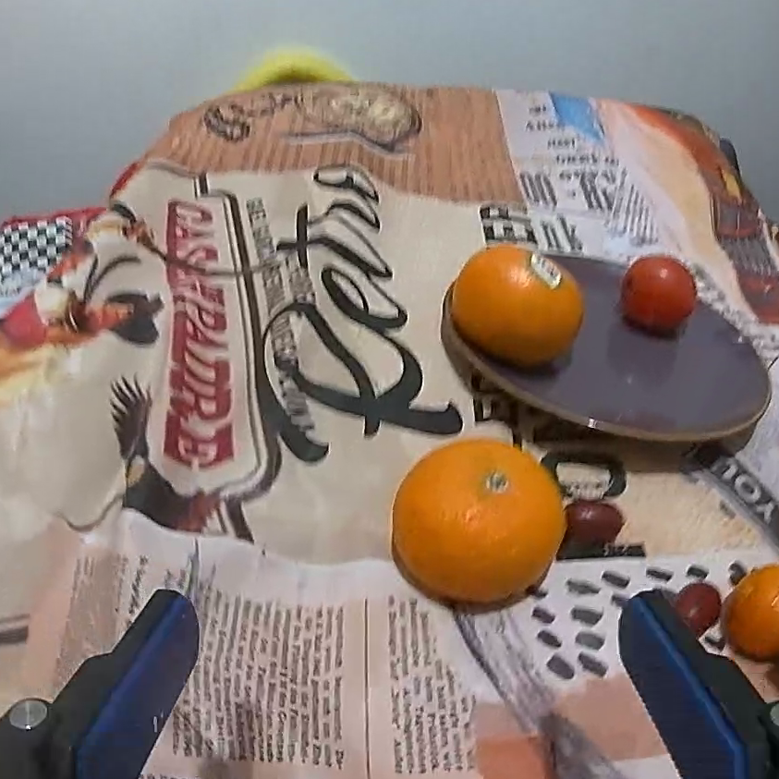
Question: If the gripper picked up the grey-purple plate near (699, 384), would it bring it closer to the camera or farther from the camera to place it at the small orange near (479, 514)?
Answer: Closer

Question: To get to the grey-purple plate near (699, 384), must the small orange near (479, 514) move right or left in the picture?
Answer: Right

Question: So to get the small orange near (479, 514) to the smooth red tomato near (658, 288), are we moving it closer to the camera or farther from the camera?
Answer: Farther

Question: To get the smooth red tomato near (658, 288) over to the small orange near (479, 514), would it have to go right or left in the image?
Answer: Left

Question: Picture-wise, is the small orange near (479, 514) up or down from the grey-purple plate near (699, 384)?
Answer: Down

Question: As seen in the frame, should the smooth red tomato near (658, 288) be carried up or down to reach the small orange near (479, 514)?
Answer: Down

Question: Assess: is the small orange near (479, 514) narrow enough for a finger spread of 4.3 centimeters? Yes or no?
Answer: No

